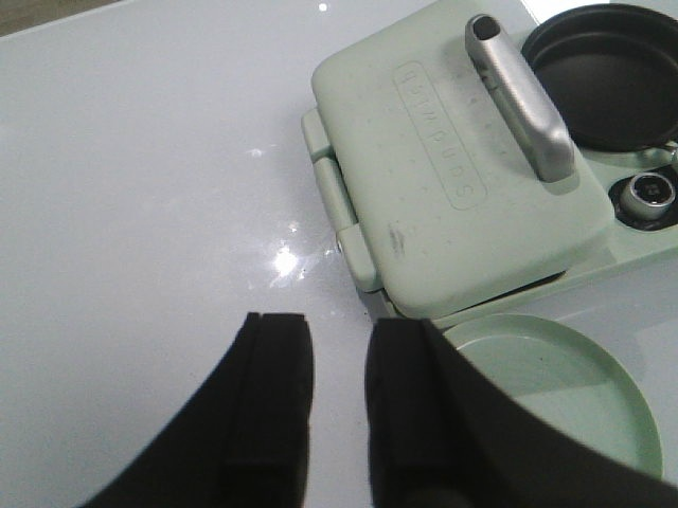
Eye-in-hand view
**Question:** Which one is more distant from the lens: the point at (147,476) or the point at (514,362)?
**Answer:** The point at (514,362)

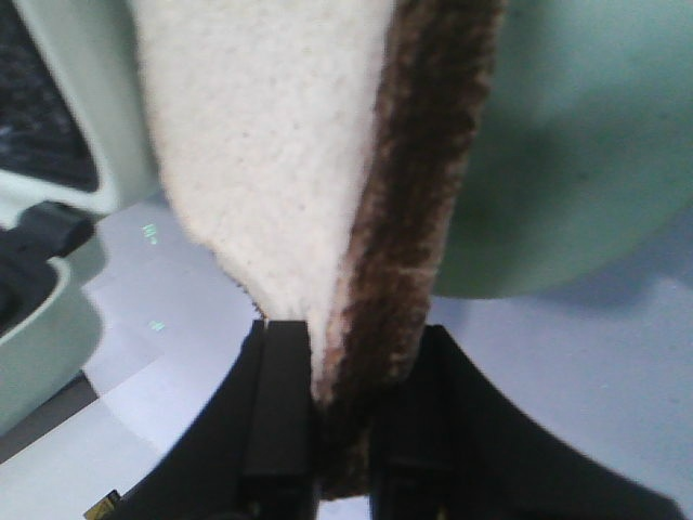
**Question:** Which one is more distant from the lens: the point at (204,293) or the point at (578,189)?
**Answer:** The point at (204,293)

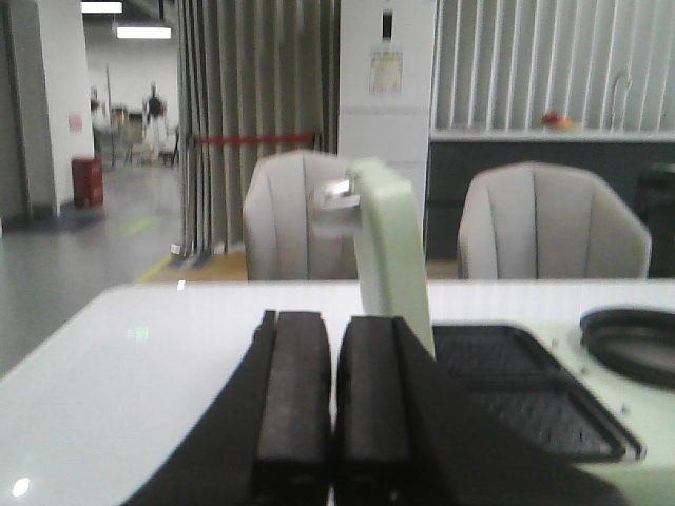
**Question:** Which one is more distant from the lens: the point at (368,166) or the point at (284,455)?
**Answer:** The point at (368,166)

